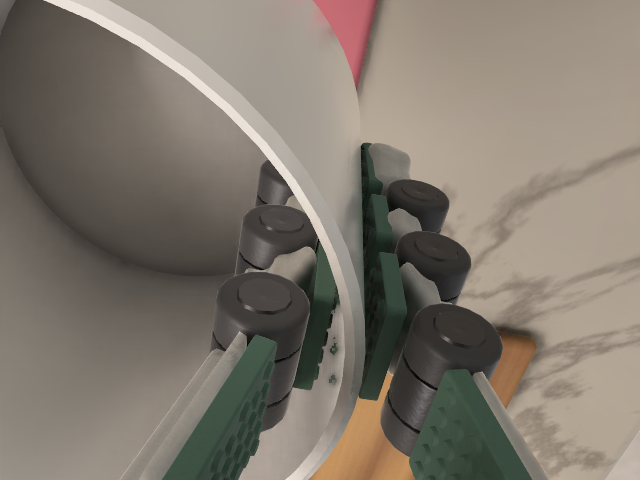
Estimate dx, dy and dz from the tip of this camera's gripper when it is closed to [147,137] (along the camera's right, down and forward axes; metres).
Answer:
(-0.056, -0.021, 0.020)

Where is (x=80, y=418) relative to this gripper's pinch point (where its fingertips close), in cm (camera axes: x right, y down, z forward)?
(-6.4, 5.1, -0.7)

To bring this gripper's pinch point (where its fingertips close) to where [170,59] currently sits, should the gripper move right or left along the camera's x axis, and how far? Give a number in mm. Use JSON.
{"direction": "left", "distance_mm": 23}

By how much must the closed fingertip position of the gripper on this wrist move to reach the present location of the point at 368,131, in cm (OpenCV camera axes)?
(1.9, -4.7, 15.6)

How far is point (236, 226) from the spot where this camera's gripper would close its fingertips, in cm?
4.6

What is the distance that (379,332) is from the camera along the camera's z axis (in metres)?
0.101

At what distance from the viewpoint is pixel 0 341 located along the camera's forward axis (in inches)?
5.80

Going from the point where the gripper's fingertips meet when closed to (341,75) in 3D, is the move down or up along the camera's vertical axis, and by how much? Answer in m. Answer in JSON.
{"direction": "up", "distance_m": 0.028}

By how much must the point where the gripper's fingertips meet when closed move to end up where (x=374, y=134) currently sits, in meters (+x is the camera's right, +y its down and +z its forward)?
(0.022, -0.046, 0.157)

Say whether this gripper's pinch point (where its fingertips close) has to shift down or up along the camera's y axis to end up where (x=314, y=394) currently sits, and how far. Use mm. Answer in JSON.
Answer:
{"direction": "down", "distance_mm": 38}

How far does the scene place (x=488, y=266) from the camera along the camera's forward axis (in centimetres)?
34.7

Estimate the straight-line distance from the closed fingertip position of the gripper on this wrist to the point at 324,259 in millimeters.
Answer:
45

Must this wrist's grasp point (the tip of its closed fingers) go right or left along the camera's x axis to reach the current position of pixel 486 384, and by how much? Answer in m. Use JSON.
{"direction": "right", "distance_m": 0.018}

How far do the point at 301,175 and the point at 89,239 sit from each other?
13.6cm

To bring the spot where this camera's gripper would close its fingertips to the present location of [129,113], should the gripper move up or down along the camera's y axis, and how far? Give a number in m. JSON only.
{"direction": "up", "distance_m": 0.027}

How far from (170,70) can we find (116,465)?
0.100 m

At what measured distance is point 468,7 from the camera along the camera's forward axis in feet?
0.895

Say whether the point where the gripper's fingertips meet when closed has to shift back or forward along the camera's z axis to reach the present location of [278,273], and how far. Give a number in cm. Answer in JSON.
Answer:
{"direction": "back", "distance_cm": 4.7}

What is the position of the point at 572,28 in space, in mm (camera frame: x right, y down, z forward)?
(118, -99, 276)

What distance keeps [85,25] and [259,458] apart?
117 mm
